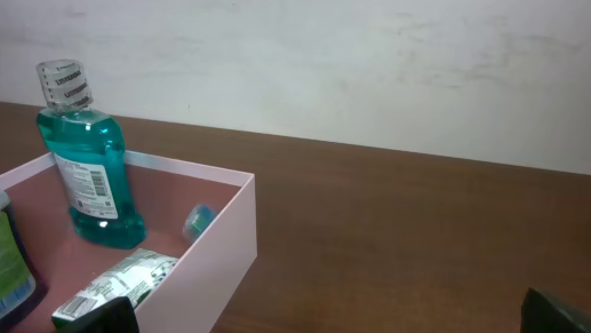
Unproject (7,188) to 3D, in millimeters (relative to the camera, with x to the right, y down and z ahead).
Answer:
(-239, 18, 318)

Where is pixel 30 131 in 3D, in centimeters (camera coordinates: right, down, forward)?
(-43.2, -5.7, 62.7)

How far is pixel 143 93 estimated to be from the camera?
0.676 m

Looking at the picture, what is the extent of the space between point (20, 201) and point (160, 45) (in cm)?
37.7

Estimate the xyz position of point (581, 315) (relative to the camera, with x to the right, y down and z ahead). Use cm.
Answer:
(5.7, 3.0, 7.0)

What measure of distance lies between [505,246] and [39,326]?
443 mm

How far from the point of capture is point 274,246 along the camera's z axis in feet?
1.259

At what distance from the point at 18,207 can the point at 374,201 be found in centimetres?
36.8

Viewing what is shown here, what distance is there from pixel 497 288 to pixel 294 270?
0.194 meters

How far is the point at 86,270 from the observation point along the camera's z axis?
343 mm

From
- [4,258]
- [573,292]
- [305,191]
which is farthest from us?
[305,191]

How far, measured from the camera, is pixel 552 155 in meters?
0.551

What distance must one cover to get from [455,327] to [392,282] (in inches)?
2.62

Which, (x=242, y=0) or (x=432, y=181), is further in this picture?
(x=242, y=0)

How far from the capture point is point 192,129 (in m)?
0.660

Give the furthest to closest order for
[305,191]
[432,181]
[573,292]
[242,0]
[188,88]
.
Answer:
[188,88] → [242,0] → [432,181] → [305,191] → [573,292]

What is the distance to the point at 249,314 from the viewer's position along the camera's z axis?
1.002 ft

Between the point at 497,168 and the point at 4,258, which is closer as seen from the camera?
the point at 4,258

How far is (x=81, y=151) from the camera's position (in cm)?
31.7

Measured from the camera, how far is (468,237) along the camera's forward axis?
1.335 feet

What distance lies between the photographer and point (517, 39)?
0.497 m

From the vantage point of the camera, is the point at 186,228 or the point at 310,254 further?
the point at 310,254

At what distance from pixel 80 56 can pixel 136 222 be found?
449 millimetres
